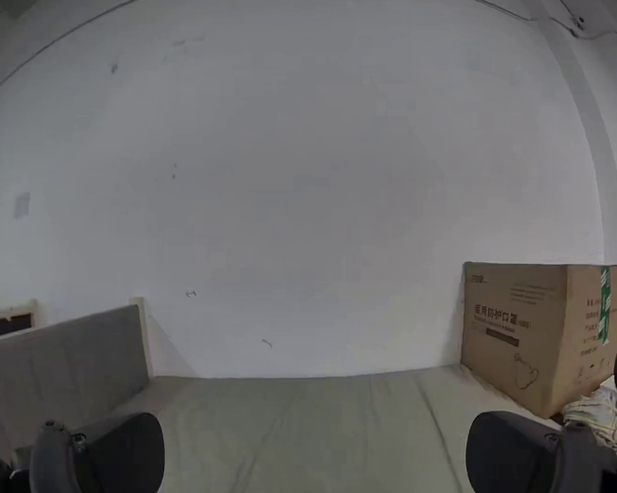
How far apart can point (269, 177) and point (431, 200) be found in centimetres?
72.5

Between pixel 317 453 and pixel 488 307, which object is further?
pixel 488 307

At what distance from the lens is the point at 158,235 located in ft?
3.70

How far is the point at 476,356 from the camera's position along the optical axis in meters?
0.97

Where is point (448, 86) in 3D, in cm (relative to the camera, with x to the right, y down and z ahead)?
(73.2, -89.5, 117.9)

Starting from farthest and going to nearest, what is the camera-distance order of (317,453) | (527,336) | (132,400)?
(132,400)
(527,336)
(317,453)

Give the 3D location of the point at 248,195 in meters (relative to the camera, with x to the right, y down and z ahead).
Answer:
(-0.257, -0.224, 1.139)

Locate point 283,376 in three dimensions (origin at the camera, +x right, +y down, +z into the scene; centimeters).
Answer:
(-11.3, 57.0, 108.3)

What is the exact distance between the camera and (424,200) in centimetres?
113.8

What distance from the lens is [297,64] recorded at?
1.19 meters

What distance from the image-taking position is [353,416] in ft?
2.38

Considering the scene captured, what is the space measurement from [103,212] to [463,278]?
1.81 meters

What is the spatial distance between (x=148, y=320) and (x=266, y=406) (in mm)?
712

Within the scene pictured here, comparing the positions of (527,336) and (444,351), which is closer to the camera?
(527,336)

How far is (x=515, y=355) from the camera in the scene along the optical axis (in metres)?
0.72

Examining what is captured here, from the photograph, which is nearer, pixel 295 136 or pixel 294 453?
pixel 294 453

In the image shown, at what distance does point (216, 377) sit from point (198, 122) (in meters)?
1.21

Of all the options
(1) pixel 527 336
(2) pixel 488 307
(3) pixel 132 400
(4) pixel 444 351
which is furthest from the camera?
(4) pixel 444 351

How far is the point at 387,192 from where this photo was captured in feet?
3.74

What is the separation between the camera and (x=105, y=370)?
726mm

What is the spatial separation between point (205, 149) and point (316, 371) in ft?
3.70

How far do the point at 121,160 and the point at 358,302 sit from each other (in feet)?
4.54

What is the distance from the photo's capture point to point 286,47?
1.20 m
